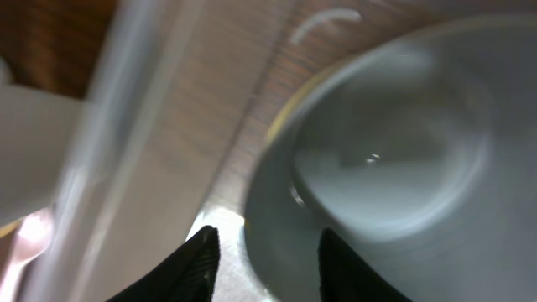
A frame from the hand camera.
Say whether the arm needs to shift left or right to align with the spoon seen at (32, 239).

left

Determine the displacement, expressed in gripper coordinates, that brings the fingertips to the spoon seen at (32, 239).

left: 17.8 cm; down: 7.6 cm; forward: 8.5 cm

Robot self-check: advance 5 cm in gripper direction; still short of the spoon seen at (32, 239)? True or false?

true

